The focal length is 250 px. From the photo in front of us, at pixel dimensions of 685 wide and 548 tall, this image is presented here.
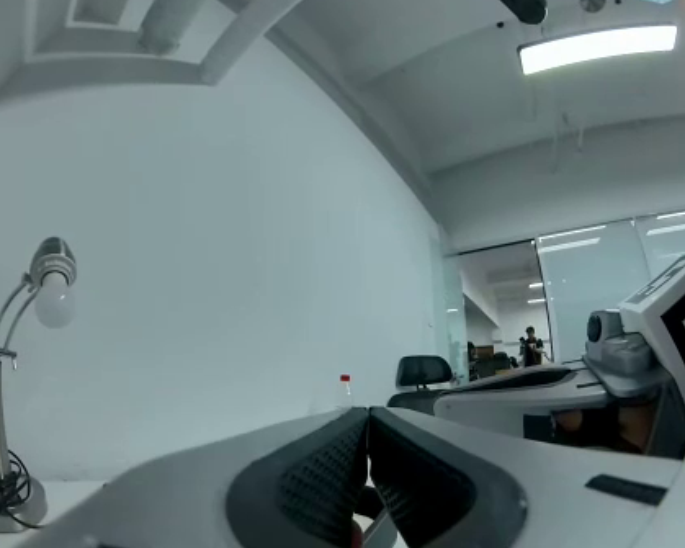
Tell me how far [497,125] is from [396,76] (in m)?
1.221

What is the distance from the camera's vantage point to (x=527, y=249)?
2425 mm

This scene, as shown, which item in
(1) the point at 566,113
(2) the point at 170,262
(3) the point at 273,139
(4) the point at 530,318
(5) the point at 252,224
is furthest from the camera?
(4) the point at 530,318

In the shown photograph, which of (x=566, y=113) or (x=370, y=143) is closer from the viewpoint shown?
(x=370, y=143)

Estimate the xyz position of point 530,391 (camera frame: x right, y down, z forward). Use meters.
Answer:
(0.103, 0.065, 0.105)

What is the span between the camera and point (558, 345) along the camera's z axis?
1.833 m

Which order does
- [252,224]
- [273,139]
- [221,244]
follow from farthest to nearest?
[273,139]
[252,224]
[221,244]

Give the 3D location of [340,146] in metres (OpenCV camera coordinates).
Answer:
(-0.017, -0.676, 1.238)

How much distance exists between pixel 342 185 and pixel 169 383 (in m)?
1.055

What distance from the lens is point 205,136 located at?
65.5 centimetres

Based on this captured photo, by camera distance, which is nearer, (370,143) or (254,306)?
(254,306)

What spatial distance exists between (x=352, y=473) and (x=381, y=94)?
8.902 feet

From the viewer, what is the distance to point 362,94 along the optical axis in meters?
1.882

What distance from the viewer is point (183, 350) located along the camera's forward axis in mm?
526

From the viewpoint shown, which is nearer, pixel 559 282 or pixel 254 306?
pixel 254 306

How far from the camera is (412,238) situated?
5.962 feet

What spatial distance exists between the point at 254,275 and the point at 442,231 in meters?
2.221

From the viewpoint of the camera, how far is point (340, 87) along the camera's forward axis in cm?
164.3

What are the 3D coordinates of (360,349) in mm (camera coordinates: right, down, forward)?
(77, 335, 1061)

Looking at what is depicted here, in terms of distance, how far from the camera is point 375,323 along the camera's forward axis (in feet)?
3.909

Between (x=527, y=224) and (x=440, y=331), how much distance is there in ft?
5.234

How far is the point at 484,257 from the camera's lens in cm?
293.3

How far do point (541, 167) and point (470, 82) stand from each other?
1311 mm
